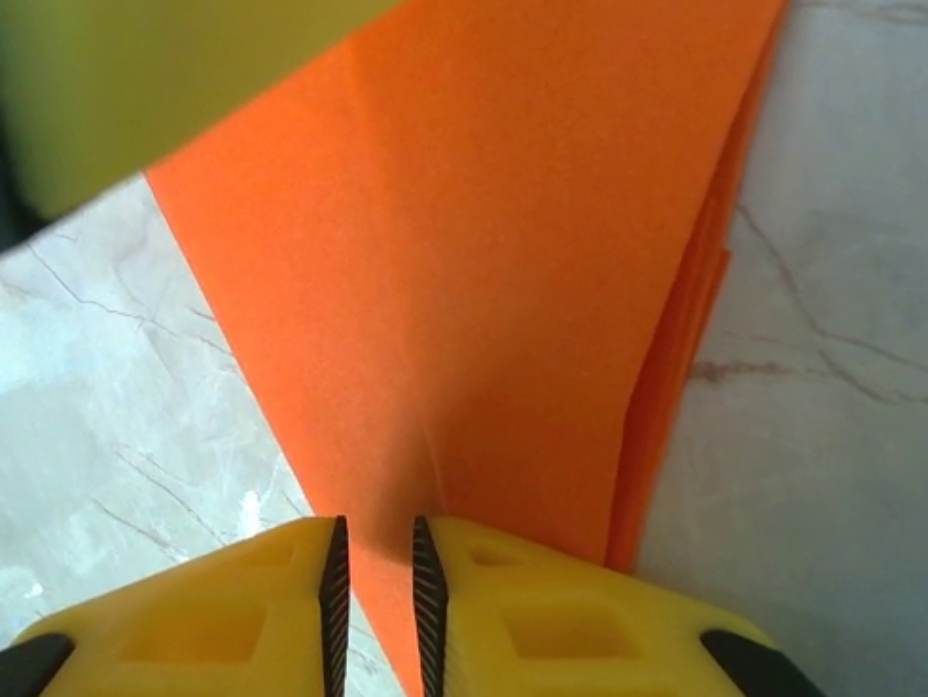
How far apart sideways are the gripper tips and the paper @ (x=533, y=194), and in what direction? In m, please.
right 0.014 m

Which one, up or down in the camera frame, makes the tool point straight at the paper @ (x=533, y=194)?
up

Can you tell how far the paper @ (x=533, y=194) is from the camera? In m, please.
0.070 m

